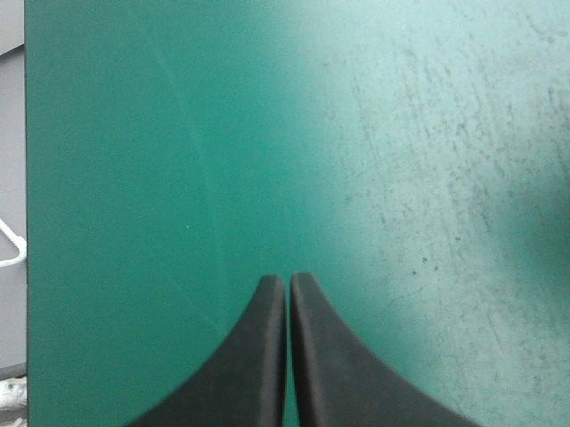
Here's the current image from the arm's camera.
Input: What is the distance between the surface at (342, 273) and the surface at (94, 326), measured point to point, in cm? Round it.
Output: It comes to 24 centimeters.
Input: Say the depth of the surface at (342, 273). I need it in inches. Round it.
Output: 14 inches or so.
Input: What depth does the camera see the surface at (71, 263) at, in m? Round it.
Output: The depth is 0.44 meters.
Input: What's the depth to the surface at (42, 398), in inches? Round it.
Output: Maybe 16 inches.
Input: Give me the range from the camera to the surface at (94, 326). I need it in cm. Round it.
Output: About 41 centimeters.
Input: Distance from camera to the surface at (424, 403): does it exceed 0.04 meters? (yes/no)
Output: Yes
